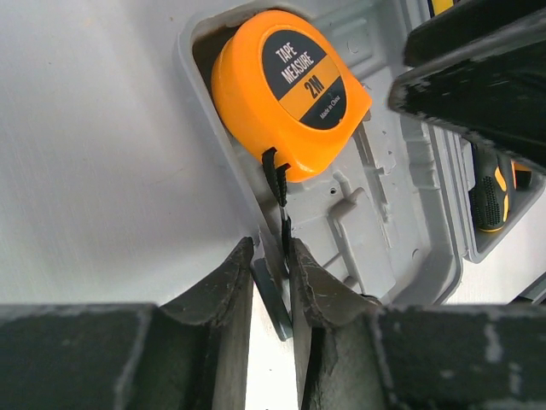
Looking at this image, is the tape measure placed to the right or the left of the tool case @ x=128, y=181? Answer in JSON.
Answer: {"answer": "right"}
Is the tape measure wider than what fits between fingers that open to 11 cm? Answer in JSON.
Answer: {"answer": false}
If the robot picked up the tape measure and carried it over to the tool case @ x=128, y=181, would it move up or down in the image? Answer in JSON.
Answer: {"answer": "down"}
